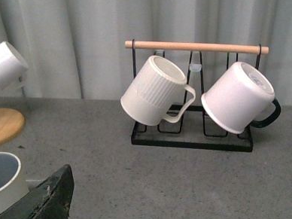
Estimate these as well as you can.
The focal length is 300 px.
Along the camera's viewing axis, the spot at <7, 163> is 40.4 centimetres out.
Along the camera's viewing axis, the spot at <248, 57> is 53.6 centimetres out.
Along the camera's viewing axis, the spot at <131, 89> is 51.3 centimetres out.
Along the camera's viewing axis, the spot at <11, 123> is 62.4 centimetres out.
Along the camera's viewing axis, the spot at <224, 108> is 47.2 centimetres out.
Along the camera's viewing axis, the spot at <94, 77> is 69.9 centimetres out.
